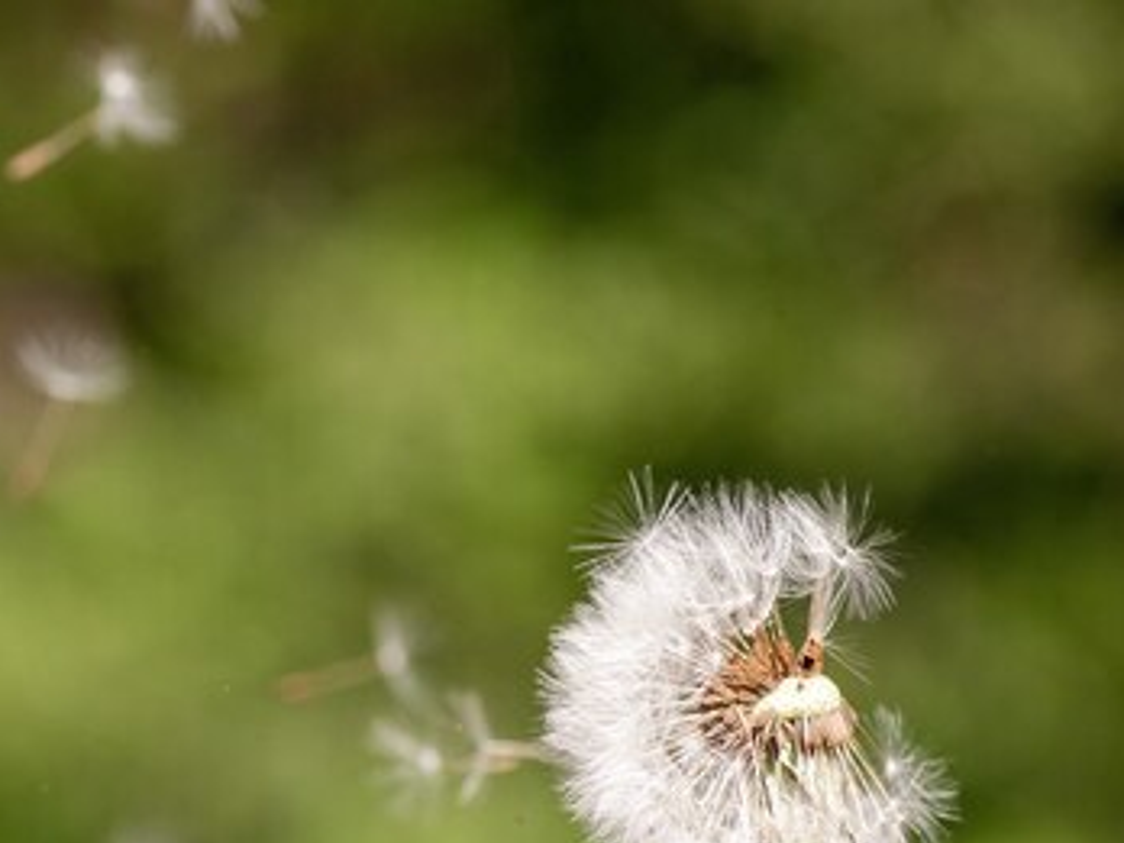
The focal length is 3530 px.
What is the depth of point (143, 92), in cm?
45.4
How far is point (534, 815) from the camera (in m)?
0.439
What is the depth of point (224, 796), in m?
0.446
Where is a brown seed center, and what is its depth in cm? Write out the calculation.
Location: (776, 699)
Opposite edges: (708, 686), (854, 715)
Span in the image = sqrt((854 - 708)^2 + (715 - 686)^2) = 149 px
Physical span ≈ 1.5 cm
Distance = focal length * physical span / span in the image = 3530 * 1.5 / 149 = 35.5 cm
